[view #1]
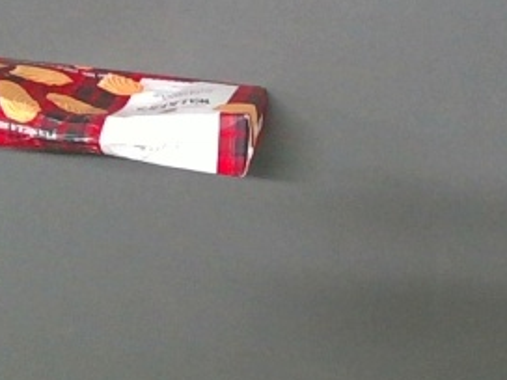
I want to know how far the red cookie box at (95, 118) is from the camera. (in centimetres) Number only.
45.9

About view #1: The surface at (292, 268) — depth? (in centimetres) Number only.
58.1

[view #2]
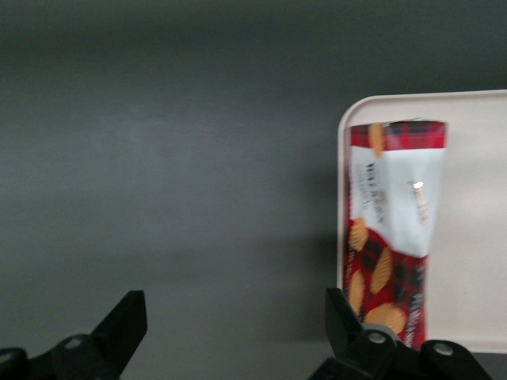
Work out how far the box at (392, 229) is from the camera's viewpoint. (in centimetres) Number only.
21.2

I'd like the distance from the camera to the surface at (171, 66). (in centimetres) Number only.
30.5

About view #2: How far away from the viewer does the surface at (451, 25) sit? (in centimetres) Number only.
27.8

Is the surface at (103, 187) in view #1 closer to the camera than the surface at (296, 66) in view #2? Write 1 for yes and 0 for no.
0

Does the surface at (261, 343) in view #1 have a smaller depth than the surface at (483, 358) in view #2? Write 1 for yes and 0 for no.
0

